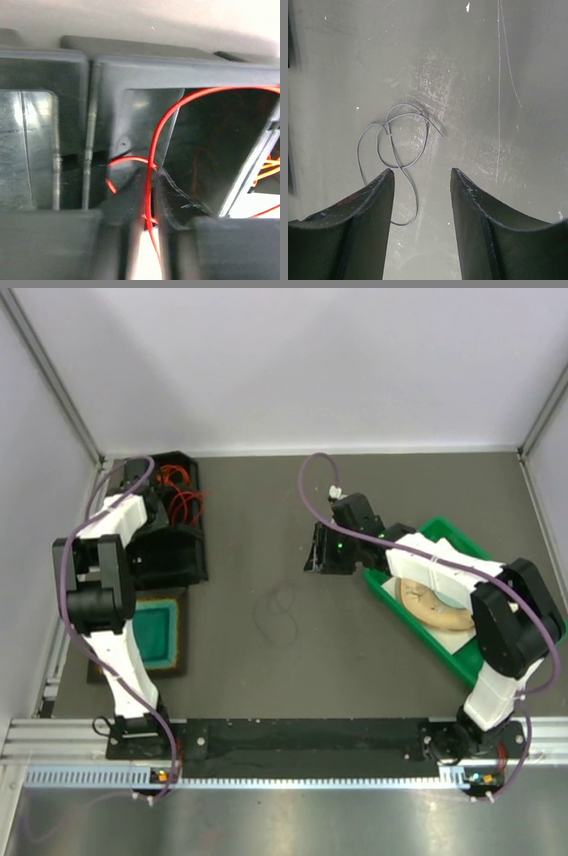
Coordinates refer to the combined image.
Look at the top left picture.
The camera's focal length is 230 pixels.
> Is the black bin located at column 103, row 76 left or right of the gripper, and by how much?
Left 0.5 in
